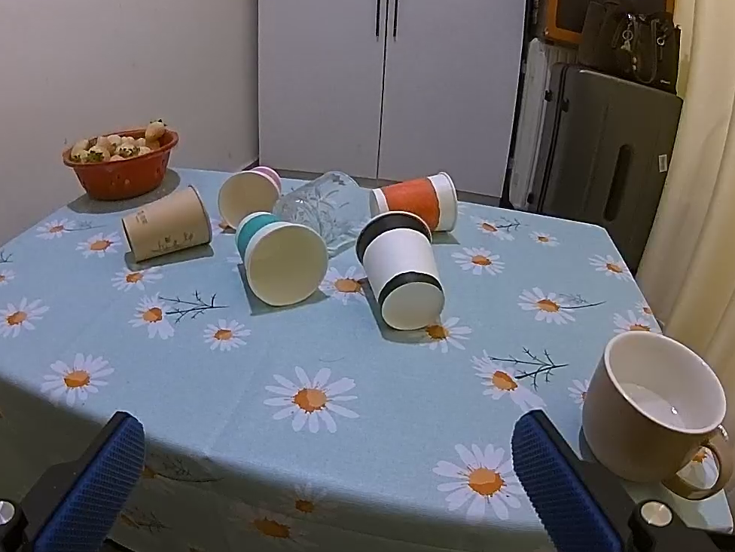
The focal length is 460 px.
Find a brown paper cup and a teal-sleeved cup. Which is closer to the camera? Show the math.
Brown paper cup: at (173, 223), depth ≈ 46.6 cm
Teal-sleeved cup: at (282, 254), depth ≈ 39.7 cm
Compare the depths: 39.7 < 46.6
Closer to the camera: teal-sleeved cup
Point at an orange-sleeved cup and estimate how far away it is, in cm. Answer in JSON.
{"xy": [425, 196], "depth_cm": 51.2}
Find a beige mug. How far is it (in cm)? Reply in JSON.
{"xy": [638, 437], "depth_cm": 21.7}
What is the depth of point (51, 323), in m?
0.382
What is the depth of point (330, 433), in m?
0.294
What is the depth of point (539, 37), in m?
1.235
